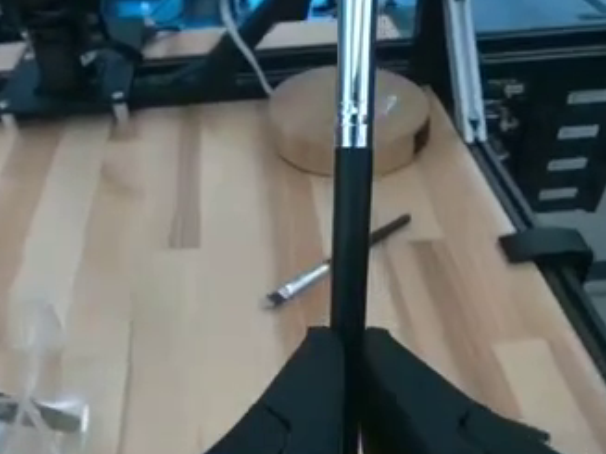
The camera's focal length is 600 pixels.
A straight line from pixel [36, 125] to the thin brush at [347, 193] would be 58 centimetres long.
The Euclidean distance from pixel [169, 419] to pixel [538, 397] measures 21 centimetres.
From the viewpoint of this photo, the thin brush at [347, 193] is 10 centimetres away.
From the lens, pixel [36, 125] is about 60 centimetres away.
